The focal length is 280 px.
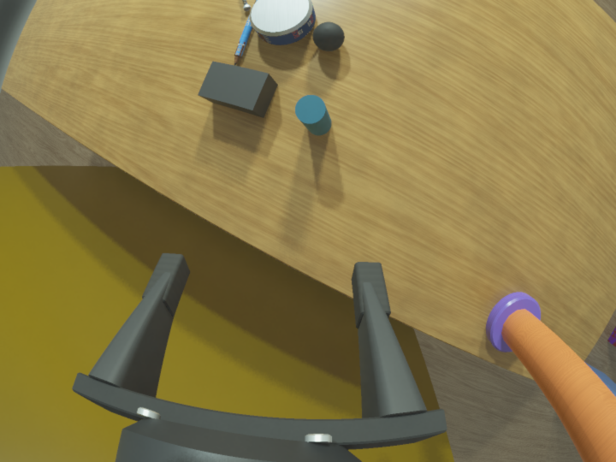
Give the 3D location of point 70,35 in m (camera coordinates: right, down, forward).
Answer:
(-0.586, -0.483, 0.378)

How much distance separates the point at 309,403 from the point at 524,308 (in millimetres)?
480

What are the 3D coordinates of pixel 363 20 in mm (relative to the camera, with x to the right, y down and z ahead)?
(74, -282, 291)

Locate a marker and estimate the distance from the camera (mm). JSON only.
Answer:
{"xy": [243, 41], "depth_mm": 313}

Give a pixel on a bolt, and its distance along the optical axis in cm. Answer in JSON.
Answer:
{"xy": [245, 6], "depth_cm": 30.2}

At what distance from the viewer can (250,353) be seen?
0.622 metres

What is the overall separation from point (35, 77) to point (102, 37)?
346 mm

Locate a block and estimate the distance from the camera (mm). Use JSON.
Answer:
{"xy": [239, 88], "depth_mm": 295}

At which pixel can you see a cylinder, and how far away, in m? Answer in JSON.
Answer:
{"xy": [313, 115], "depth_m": 0.261}

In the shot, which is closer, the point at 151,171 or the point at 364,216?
the point at 364,216

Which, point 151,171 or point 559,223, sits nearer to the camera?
point 559,223

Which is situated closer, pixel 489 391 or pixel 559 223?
pixel 559 223

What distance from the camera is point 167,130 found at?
363 millimetres

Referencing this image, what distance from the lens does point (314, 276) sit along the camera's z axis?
0.356 metres

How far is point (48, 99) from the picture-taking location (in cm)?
41.3

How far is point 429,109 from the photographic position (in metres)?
0.297

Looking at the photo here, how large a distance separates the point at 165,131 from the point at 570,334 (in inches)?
29.08

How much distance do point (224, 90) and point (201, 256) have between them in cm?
77.4

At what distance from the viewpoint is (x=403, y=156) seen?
313 mm

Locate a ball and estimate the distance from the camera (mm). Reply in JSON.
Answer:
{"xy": [328, 36], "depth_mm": 270}

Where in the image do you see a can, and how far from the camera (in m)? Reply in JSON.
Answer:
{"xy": [282, 20], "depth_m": 0.276}

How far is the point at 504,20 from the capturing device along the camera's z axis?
0.814ft

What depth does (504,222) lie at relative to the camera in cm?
30.0
